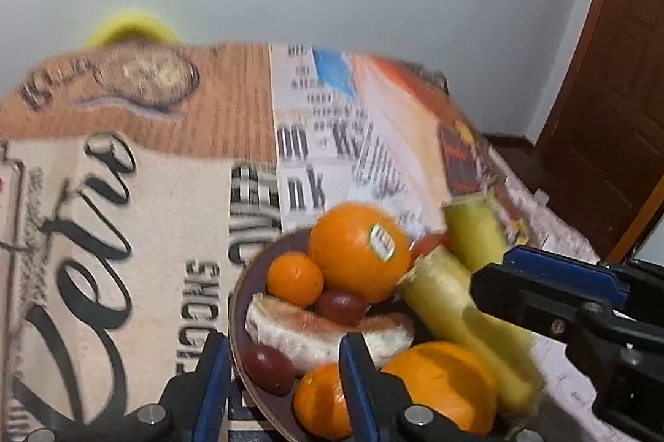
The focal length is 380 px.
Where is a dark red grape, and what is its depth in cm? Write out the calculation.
Location: (266, 366)
Endpoints: (255, 383), (283, 354)
Size in the image = sqrt((283 - 255)^2 + (383 - 354)^2) = 40 px
Physical size ≈ 2.0 cm
Distance = focal length * physical size / size in the image = 380 * 2.0 / 40 = 19.0 cm
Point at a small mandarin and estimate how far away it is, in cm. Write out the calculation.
Location: (294, 276)
Endpoints: (269, 267), (323, 289)
Size in the image = sqrt((323 - 269)^2 + (289 - 267)^2) = 58 px
Physical size ≈ 3.4 cm
Distance = focal length * physical size / size in the image = 380 * 3.4 / 58 = 22.3 cm
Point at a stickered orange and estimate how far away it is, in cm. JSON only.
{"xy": [359, 251], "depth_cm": 21.2}
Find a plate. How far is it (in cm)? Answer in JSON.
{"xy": [244, 285], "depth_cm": 22.0}
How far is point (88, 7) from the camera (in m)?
0.855
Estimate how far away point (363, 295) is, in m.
0.220
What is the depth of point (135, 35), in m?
0.954
